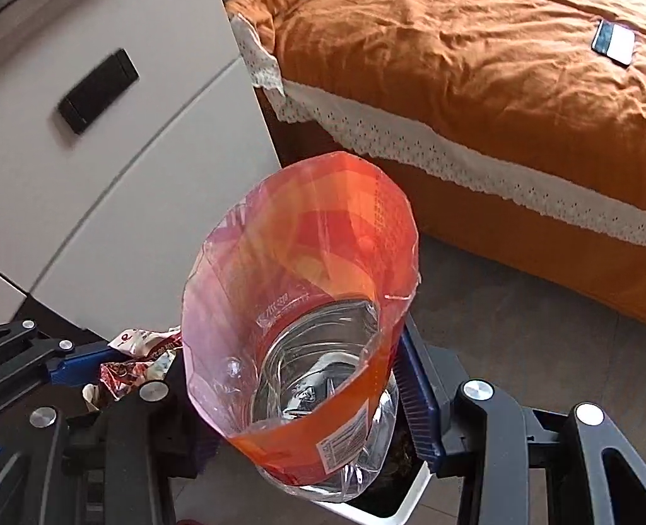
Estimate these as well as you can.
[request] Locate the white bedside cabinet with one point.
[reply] 77,162
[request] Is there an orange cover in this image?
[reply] Yep.
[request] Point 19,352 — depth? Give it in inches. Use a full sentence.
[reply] The estimated depth of point 19,352 from the camera is 5.8 inches.
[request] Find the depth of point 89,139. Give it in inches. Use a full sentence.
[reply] The photo places point 89,139 at a depth of 10.2 inches.
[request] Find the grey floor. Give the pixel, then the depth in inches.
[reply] 539,378, 27.7 inches
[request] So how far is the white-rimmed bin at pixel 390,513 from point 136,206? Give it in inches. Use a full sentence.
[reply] Measured point to point, the white-rimmed bin at pixel 390,513 and point 136,206 are 18.3 inches apart.
